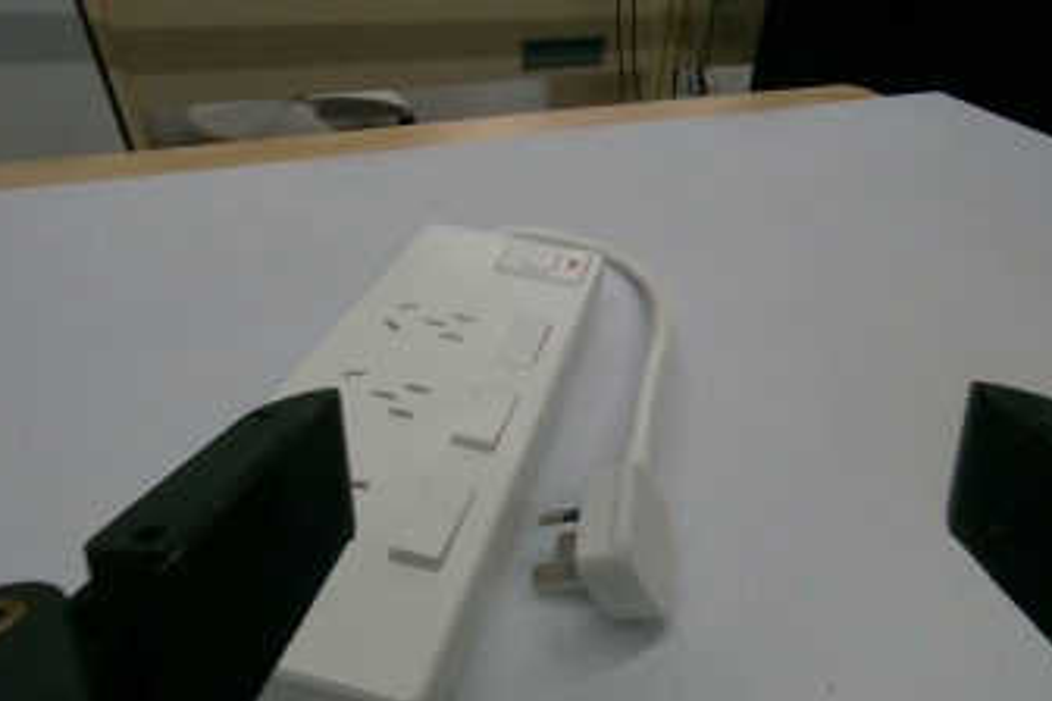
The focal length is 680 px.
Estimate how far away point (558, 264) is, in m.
0.298
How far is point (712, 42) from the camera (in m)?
1.673
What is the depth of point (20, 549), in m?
0.198
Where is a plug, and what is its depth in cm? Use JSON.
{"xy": [615, 555], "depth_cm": 17.3}
